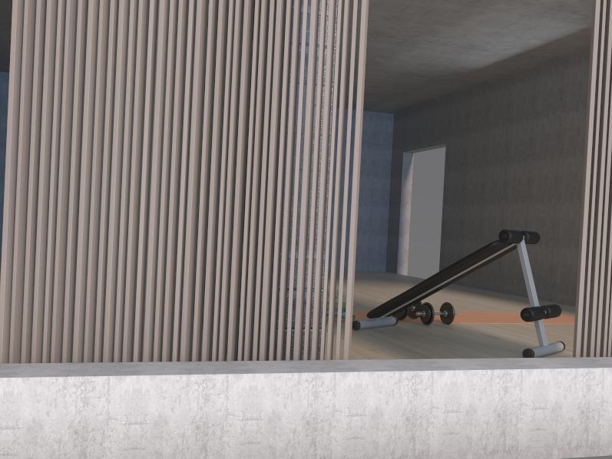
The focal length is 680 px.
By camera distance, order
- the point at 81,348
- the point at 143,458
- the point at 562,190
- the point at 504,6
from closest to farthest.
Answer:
the point at 143,458
the point at 81,348
the point at 504,6
the point at 562,190

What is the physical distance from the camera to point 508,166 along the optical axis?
28.3 ft

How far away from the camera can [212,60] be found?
7.13ft

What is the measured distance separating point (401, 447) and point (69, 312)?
1110 millimetres

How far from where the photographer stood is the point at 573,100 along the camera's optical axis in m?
7.52

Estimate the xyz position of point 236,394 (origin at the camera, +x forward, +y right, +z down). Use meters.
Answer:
(1.98, -0.20, 0.48)

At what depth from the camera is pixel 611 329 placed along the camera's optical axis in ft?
8.67

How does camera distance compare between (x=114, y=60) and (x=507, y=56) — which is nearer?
(x=114, y=60)

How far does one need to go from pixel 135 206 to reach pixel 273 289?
0.52m

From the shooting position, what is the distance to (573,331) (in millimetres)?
5299

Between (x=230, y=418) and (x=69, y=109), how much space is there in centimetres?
104

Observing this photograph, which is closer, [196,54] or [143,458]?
[143,458]

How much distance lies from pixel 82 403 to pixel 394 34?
19.9 feet

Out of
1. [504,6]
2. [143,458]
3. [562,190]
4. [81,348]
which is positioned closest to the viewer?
[143,458]

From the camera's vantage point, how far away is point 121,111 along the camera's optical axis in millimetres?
2083

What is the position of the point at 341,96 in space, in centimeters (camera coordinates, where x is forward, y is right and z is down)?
(229, 12, -45)

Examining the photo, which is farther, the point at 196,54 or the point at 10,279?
the point at 196,54

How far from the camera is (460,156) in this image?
9748mm

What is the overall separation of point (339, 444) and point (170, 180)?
0.98 m

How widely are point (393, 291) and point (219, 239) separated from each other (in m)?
6.07

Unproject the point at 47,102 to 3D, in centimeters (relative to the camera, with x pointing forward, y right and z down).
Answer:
(201, -76, -38)

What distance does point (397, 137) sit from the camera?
11.8 m

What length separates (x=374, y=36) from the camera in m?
7.27
